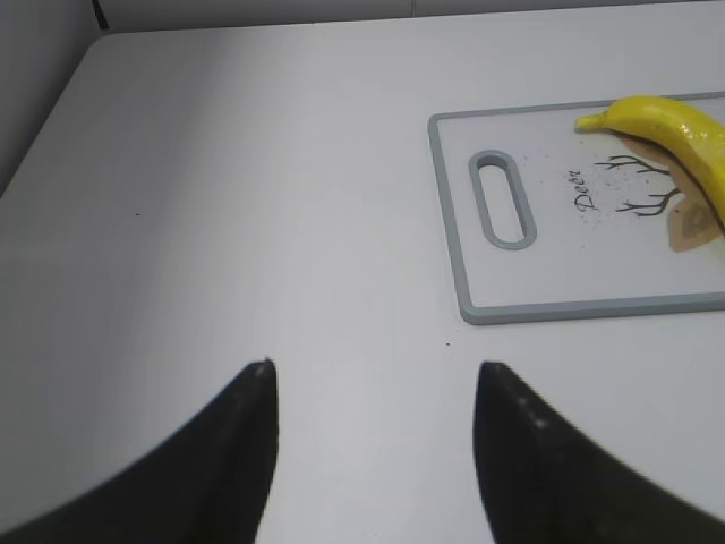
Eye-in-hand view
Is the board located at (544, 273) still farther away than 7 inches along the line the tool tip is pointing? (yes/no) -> Yes.
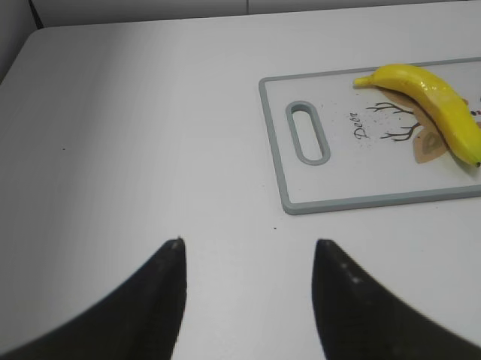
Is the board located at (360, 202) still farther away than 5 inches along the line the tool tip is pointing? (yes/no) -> Yes.
